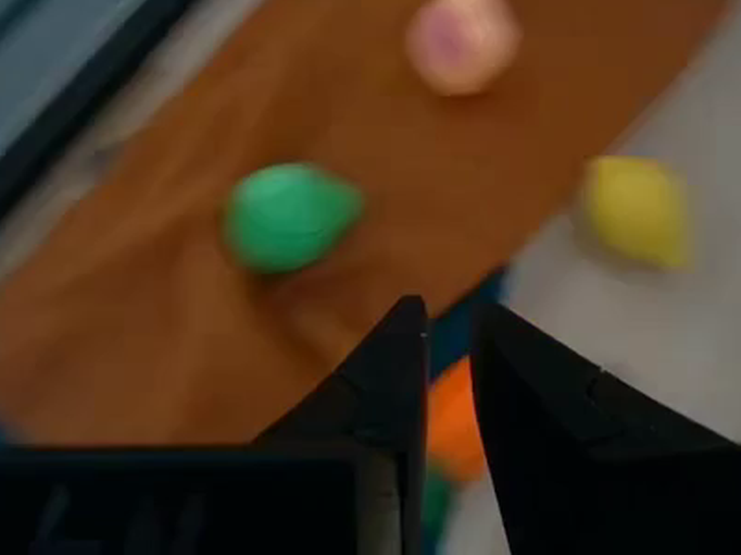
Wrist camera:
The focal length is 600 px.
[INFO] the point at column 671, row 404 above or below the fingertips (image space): Below.
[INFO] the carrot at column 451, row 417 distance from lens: 24.7 centimetres.
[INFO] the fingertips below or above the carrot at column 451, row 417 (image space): Above.
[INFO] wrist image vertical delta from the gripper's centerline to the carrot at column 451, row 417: 10.2 centimetres down.
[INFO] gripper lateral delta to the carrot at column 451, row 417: 1.3 centimetres to the right.
